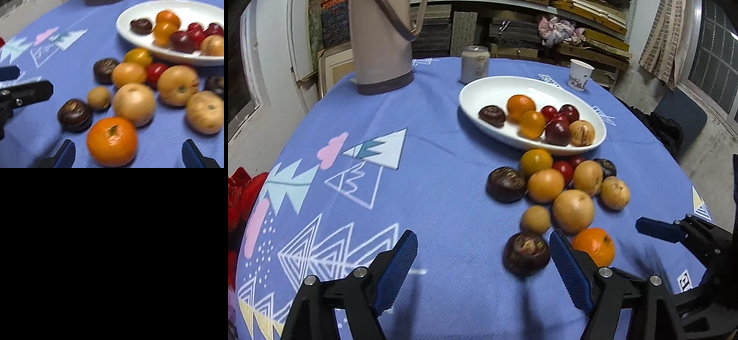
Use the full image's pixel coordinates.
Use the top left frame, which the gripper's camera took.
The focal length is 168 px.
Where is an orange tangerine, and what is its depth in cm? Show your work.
Pixel: (112, 141)
Edge pixels: (86, 145), (137, 139)
Span in the image = √((137 − 86)² + (145 − 139)²) = 51 px
True span ≈ 4.3 cm
Depth = focal length × true span ÷ span in the image = 168 × 4.3 ÷ 51 = 14.2 cm
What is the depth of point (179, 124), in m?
0.173
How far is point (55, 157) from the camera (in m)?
0.089
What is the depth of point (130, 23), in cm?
28.8
